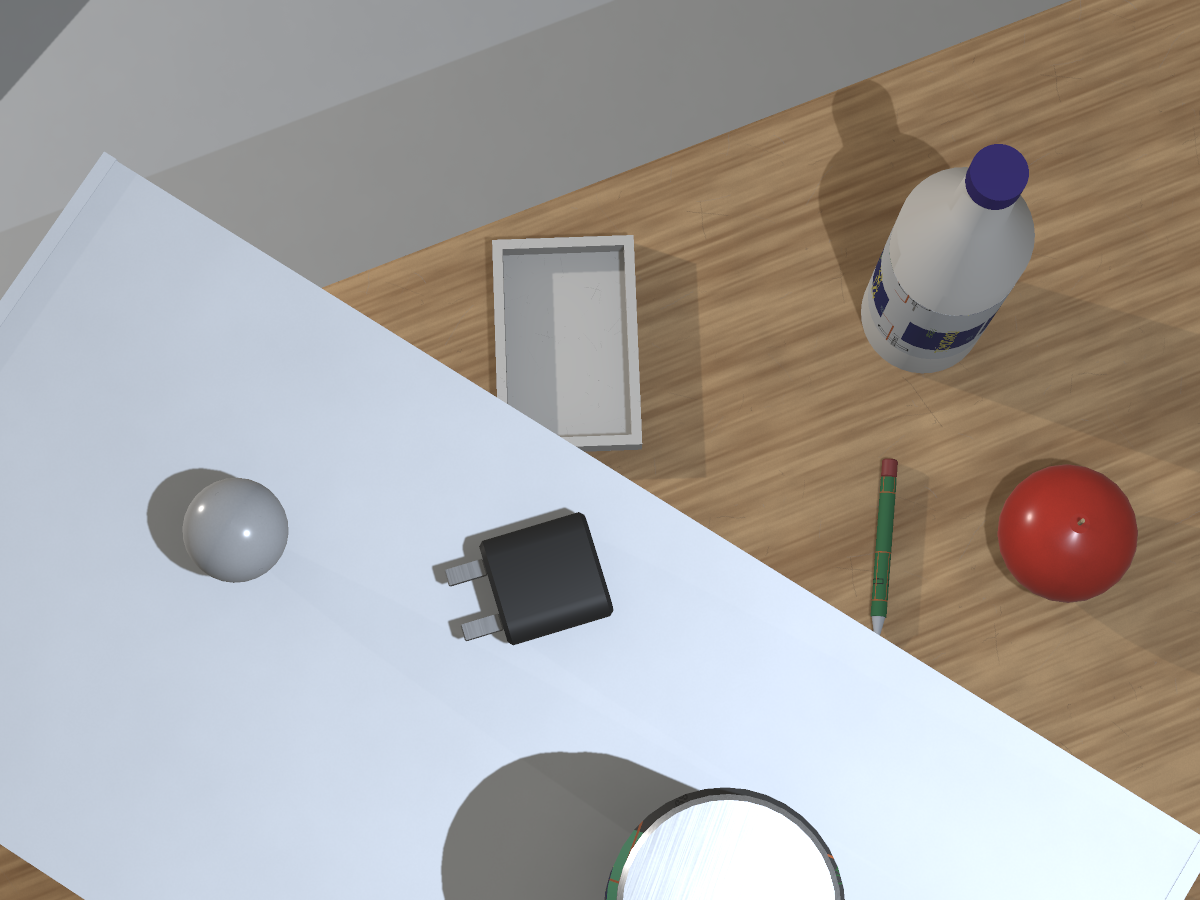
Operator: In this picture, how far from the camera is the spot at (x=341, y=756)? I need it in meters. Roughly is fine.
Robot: Approximately 1.0 meters
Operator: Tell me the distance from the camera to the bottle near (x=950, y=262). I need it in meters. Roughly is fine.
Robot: Approximately 1.4 meters
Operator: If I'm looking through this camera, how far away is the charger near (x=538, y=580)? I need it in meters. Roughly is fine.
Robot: Approximately 1.0 meters
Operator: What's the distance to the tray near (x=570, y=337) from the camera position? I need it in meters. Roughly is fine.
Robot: Approximately 1.6 meters
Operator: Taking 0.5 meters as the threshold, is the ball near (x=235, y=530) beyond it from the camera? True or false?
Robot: True
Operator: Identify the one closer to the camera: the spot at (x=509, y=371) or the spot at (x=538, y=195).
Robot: The spot at (x=509, y=371)
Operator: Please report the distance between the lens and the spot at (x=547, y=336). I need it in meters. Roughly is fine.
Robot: Approximately 1.6 meters
